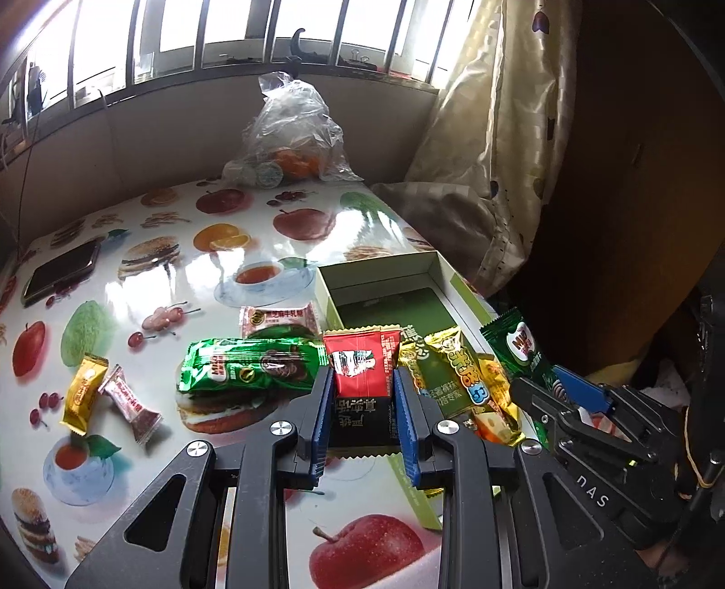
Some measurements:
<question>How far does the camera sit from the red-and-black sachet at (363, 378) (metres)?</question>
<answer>Roughly 0.118 m.</answer>
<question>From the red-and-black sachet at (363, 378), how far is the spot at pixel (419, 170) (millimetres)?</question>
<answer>It's about 669 mm.</answer>
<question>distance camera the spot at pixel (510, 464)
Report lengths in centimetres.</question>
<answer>6.3 cm, roughly.</answer>
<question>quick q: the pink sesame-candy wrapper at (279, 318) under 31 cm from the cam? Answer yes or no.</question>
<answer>Yes.</answer>
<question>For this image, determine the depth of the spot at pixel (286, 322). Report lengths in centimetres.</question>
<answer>The depth is 23.8 cm.</answer>
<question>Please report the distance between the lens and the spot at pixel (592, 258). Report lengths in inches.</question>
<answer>The depth is 24.0 in.</answer>
